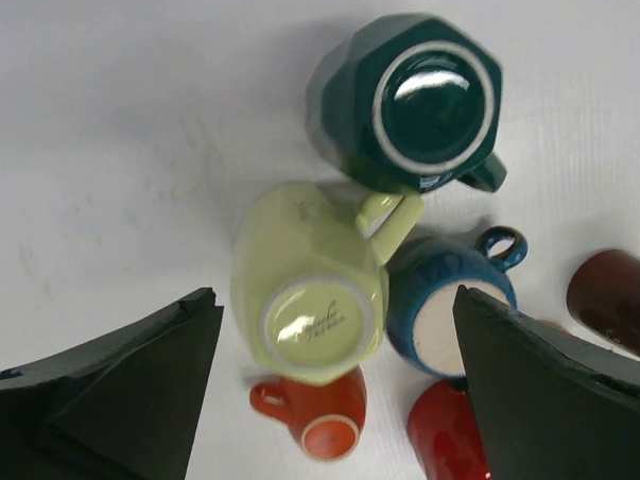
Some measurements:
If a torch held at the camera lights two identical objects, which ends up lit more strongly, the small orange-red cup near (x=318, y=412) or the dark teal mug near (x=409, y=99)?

The dark teal mug

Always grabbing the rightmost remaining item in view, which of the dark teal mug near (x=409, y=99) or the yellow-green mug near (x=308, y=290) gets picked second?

The yellow-green mug

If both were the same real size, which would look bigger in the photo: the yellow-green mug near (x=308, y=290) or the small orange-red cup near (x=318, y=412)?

The yellow-green mug

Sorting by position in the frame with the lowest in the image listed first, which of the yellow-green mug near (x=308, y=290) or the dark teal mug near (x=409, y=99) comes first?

The yellow-green mug

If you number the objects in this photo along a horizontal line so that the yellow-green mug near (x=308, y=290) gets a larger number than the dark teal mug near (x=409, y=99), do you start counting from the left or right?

Right

